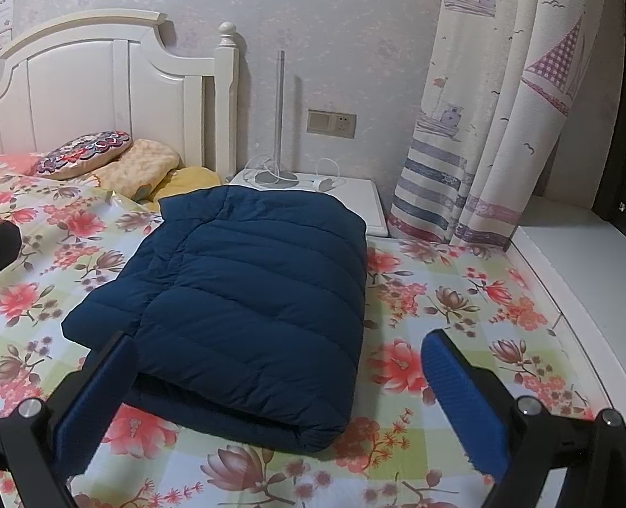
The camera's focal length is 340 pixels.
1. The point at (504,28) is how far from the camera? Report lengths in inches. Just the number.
21.7
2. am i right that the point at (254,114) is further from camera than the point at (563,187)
yes
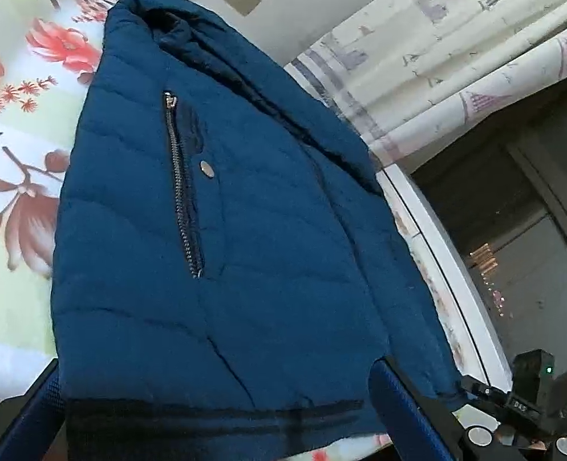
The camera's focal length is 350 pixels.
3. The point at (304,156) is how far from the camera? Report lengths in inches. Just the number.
15.4
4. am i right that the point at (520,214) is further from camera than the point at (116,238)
yes
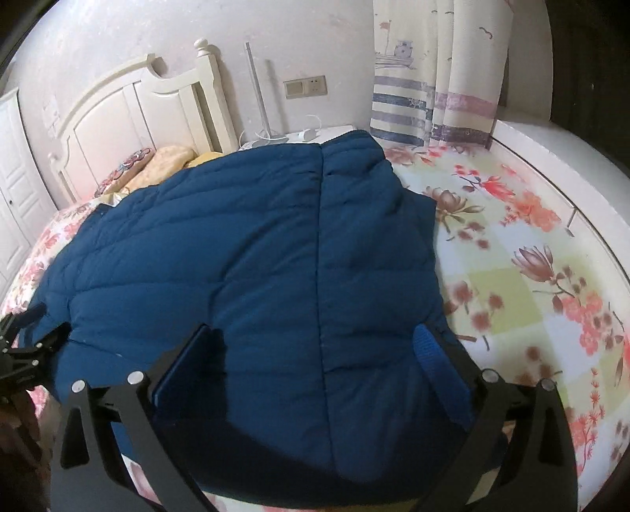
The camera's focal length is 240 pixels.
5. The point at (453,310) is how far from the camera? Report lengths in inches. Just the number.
5.7
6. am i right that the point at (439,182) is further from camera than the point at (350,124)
no
